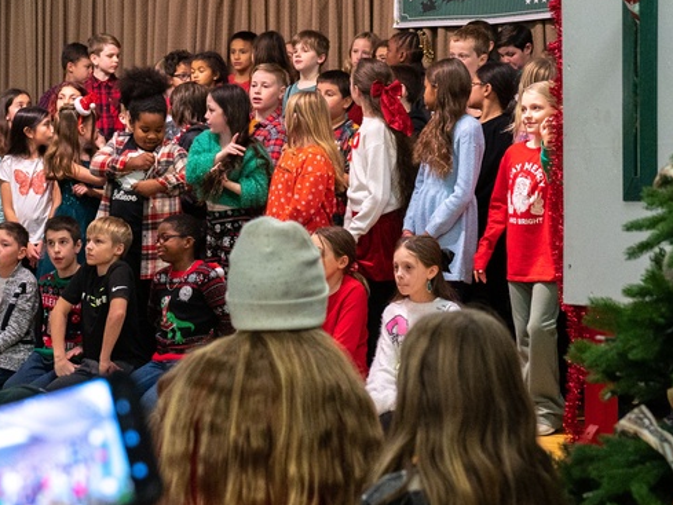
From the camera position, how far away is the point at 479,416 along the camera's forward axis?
7.40 feet

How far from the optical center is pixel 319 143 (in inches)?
234

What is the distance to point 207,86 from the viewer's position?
7.34 metres

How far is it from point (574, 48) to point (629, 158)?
473 millimetres

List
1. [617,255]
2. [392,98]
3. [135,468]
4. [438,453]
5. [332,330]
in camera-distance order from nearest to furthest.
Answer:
[135,468]
[438,453]
[617,255]
[332,330]
[392,98]

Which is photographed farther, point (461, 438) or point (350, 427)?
point (350, 427)

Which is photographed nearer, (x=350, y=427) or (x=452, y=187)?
(x=350, y=427)

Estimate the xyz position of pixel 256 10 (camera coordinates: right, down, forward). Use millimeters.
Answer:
(-527, -1605, 9405)

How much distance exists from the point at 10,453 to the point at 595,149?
10.1 ft

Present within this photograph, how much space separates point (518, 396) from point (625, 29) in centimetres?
184

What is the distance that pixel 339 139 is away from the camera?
6512mm

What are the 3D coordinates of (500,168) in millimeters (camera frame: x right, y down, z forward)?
(675, -346, 5809)

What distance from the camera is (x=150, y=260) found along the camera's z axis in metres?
6.62

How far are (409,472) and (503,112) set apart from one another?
4.09 metres

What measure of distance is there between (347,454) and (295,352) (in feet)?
0.73

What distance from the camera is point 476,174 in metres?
5.93

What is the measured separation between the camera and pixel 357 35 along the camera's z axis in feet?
29.0

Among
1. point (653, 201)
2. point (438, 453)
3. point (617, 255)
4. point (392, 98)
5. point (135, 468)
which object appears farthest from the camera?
point (392, 98)

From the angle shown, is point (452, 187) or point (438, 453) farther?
point (452, 187)

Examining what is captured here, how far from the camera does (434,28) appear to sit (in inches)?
321

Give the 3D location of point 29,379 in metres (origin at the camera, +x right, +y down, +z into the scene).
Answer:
(-1.35, 0.56, 6.32)

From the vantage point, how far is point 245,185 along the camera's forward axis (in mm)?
6246

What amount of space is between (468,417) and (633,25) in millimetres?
1912
